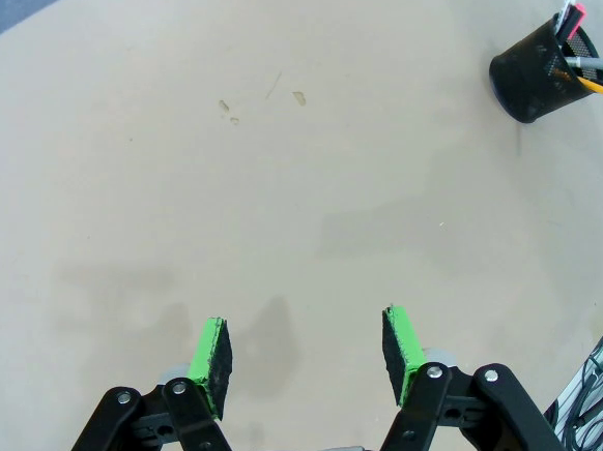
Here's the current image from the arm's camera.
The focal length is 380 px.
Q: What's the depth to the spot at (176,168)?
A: The z-distance from the camera to the spot at (176,168) is 10.0 in.
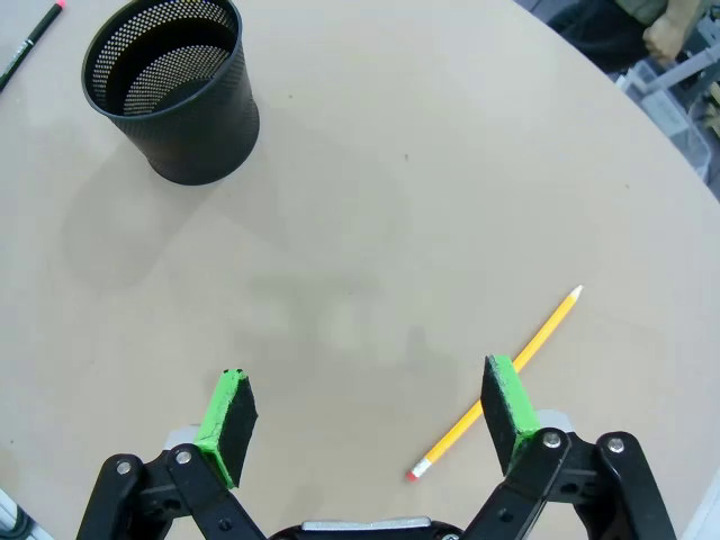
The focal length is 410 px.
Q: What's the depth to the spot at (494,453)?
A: The z-distance from the camera to the spot at (494,453) is 9.9 in.
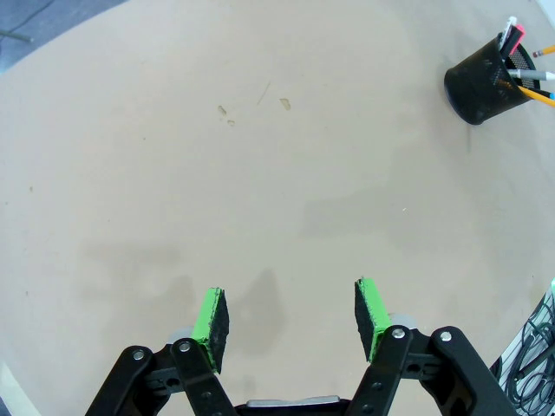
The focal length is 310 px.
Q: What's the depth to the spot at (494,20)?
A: The z-distance from the camera to the spot at (494,20) is 14.8 in.
